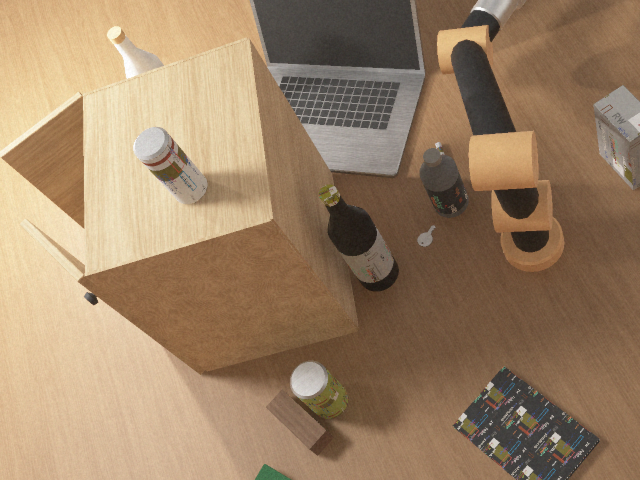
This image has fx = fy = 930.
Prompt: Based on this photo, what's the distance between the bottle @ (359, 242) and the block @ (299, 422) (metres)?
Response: ~0.32 meters

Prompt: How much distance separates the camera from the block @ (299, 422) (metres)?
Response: ~1.58 meters

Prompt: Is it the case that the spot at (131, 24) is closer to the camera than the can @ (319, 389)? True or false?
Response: False

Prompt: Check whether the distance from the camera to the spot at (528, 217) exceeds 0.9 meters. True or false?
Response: True

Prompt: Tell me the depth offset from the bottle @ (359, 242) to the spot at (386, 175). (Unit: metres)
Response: ~0.25 meters

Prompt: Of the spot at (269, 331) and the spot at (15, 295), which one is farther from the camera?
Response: The spot at (15, 295)

